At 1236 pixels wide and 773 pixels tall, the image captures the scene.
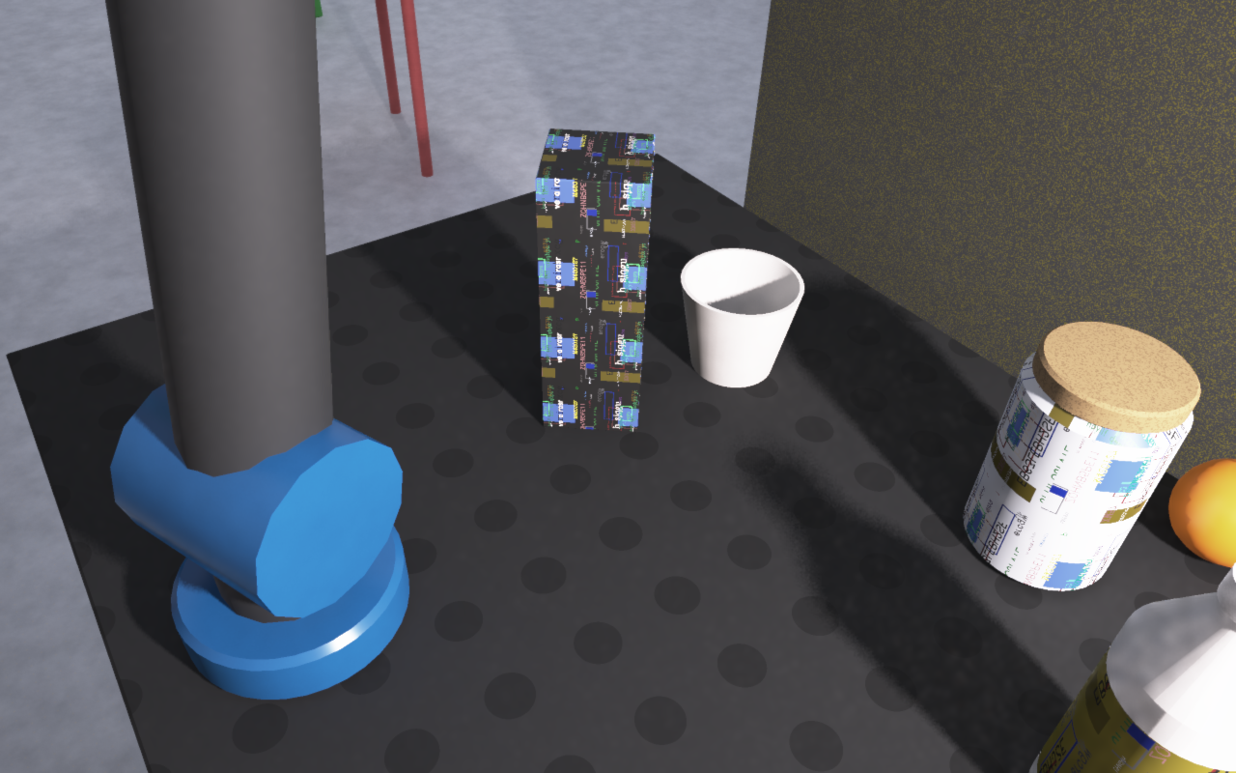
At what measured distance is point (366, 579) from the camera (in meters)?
0.500

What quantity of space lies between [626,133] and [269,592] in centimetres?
33.9

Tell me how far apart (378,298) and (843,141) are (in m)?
0.521

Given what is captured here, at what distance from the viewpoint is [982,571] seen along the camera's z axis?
0.560 m

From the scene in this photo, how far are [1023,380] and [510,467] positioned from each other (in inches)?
12.77

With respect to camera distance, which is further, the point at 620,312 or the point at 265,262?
the point at 620,312

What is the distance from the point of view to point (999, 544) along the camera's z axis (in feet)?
1.789

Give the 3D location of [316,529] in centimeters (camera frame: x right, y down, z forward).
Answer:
(-14.3, 6.7, 42.9)

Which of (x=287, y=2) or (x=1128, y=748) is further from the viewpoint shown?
(x=1128, y=748)

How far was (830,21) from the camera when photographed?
36.27 inches

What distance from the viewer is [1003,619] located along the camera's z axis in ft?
1.750

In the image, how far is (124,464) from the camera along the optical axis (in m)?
0.436

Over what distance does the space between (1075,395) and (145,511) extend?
0.469 m

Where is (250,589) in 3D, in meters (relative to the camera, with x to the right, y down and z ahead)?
(-0.167, 0.092, 0.412)

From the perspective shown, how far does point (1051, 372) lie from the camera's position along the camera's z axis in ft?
1.580

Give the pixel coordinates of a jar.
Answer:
(1079, 452)

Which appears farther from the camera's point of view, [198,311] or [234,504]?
[234,504]

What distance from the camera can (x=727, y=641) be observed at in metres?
0.517
